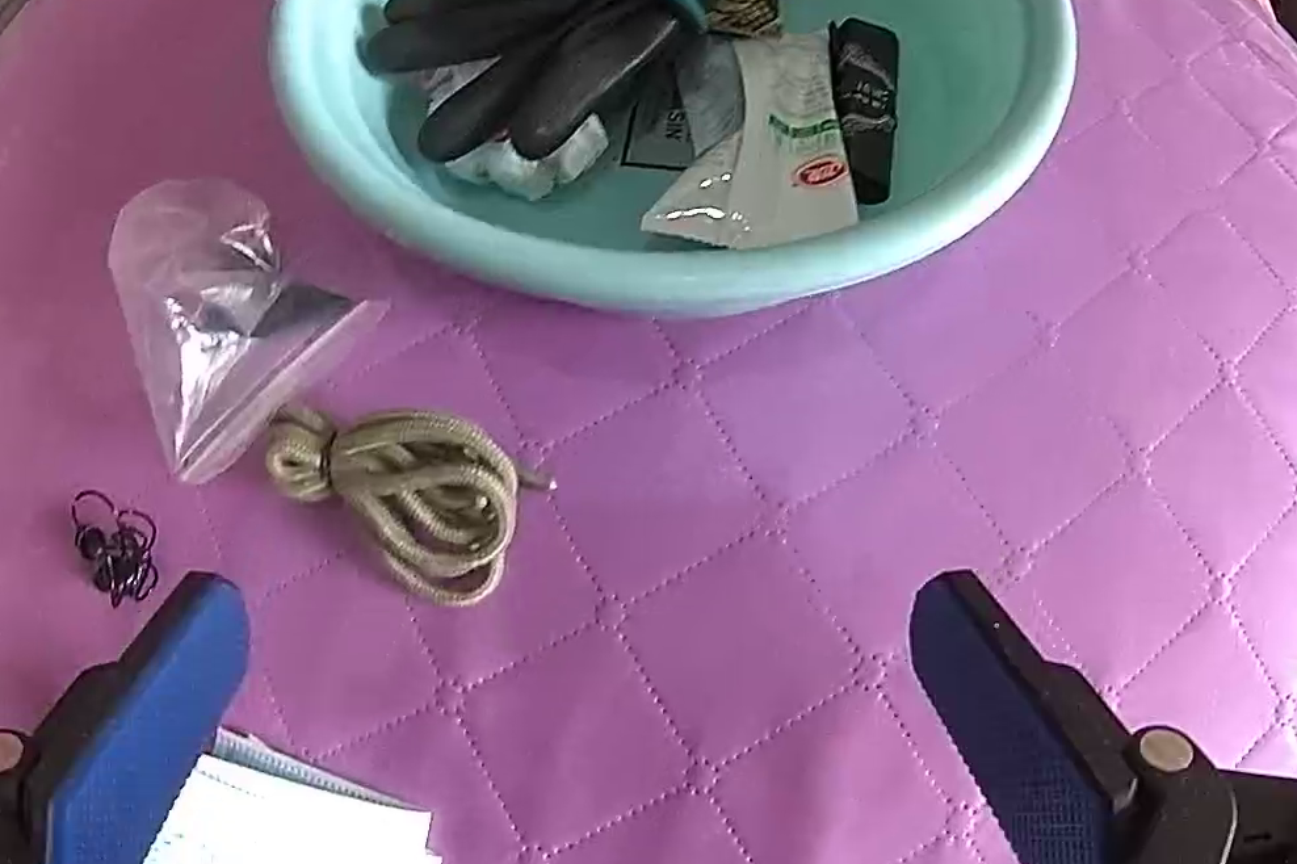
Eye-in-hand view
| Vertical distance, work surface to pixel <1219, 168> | 0.0 inches |
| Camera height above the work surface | 10.1 inches |
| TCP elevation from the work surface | 4.9 inches |
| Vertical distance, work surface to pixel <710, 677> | 0.0 inches |
